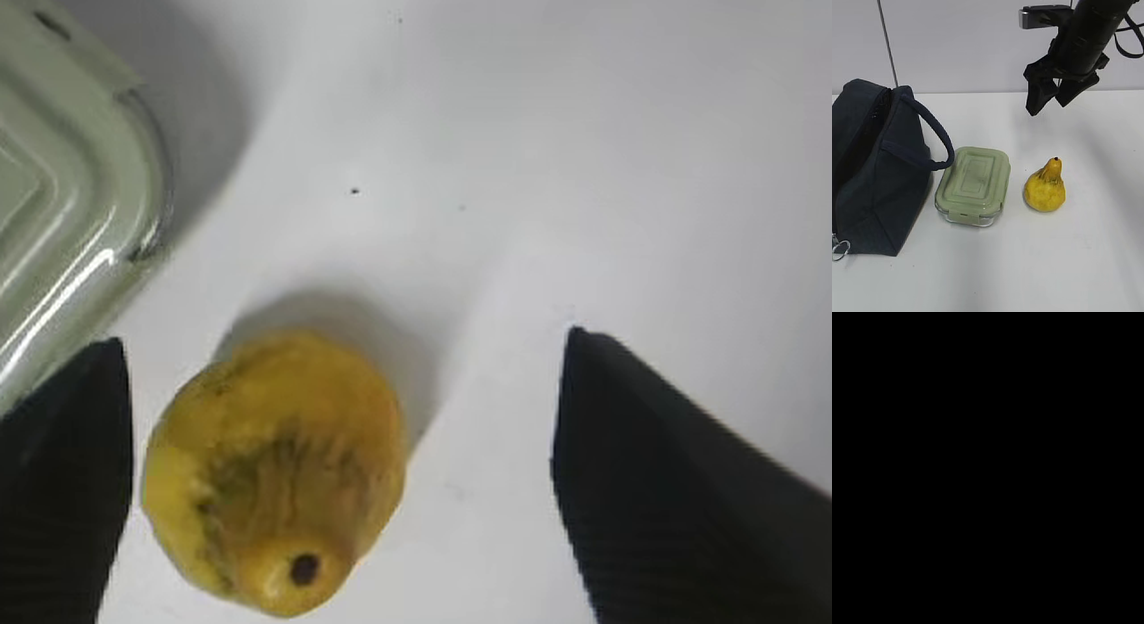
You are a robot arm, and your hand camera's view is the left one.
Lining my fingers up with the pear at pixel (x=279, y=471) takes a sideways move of 0.5 in left.
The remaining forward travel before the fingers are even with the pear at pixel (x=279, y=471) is 2.4 in.
